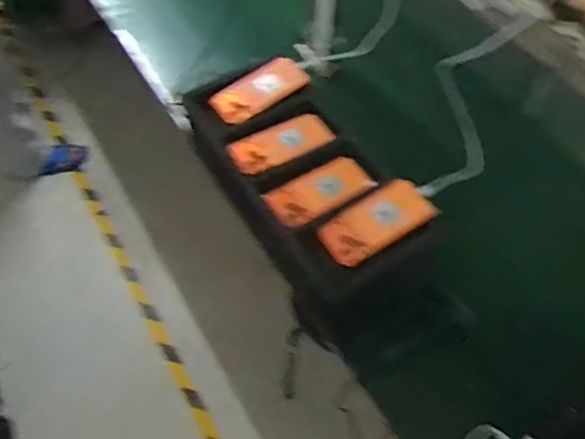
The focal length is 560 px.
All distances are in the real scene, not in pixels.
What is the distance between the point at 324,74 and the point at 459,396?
0.62 m

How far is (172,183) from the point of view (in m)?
2.19

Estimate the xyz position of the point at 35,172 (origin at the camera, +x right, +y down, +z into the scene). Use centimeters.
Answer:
(-97.1, -17.8, 213.4)

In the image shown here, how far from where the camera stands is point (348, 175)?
92.0cm

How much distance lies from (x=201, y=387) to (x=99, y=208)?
75.2 centimetres

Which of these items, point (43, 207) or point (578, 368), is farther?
point (43, 207)

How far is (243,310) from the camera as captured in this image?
167.8cm

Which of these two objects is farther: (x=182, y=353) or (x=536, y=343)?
(x=182, y=353)

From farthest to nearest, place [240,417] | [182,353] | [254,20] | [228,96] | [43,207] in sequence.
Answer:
[43,207] > [182,353] > [240,417] > [254,20] > [228,96]

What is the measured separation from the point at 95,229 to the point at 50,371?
49.8 cm

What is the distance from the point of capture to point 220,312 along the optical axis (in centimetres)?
171.0

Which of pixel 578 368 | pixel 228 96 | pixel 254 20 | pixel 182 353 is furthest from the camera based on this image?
pixel 182 353

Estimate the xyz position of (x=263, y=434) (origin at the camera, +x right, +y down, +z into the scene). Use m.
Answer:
(-0.076, 0.563, 1.475)

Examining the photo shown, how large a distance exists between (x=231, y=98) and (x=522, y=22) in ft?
1.67

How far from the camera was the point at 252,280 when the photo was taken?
170.1cm

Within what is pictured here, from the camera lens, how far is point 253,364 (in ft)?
5.20

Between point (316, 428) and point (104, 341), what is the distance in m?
0.74

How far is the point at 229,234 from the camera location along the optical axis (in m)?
1.84

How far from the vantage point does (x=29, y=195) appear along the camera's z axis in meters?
2.05

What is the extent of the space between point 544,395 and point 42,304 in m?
1.51

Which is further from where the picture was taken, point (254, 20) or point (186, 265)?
point (186, 265)

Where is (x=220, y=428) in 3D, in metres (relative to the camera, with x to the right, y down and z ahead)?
(-0.197, 0.574, 1.545)

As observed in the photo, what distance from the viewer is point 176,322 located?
1.75 m
